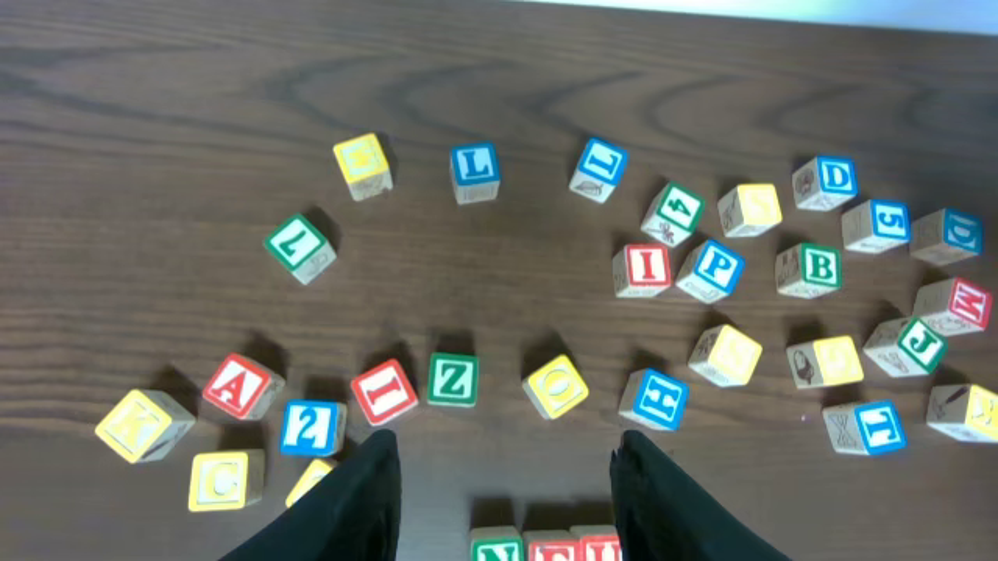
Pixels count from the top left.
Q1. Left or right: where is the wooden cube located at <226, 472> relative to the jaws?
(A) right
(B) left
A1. B

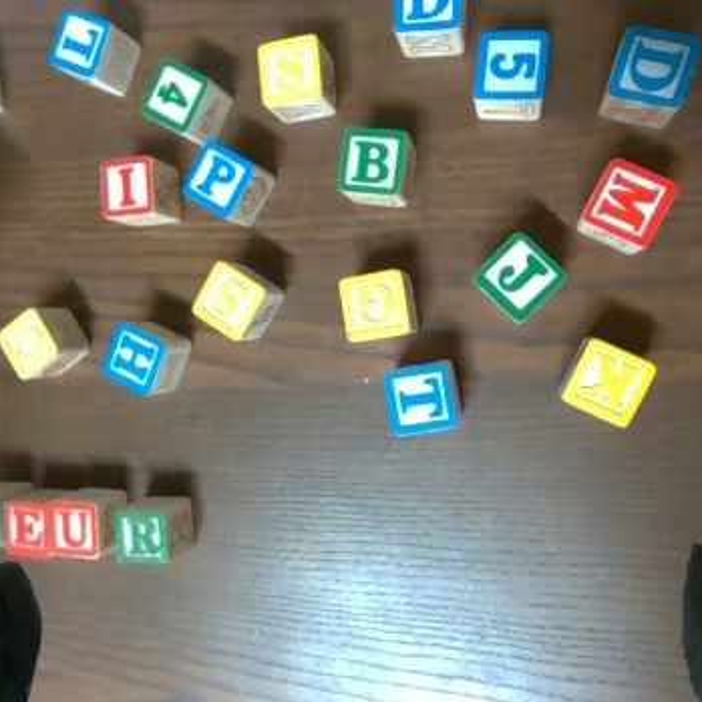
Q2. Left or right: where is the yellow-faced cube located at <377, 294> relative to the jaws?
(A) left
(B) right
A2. B

